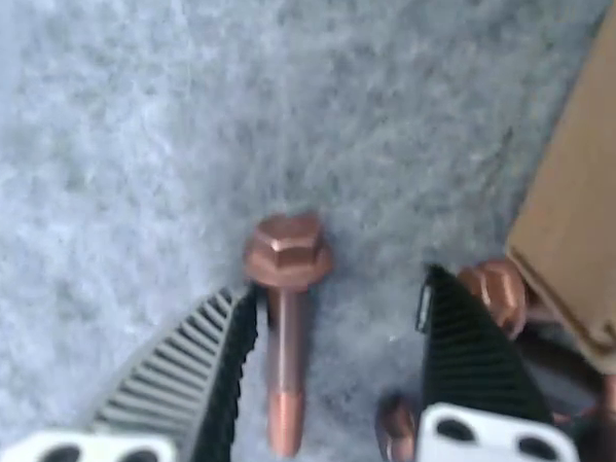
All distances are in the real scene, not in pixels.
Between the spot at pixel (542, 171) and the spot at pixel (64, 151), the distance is 11 cm.
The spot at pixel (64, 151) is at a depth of 10 cm.
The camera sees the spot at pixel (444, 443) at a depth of 7 cm.
